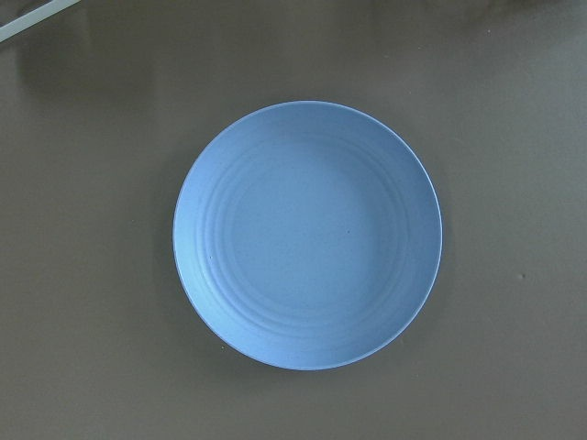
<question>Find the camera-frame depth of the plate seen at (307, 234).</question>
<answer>Looks like 0.381 m.</answer>
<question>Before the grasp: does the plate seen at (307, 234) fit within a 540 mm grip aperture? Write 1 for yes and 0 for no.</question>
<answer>1</answer>
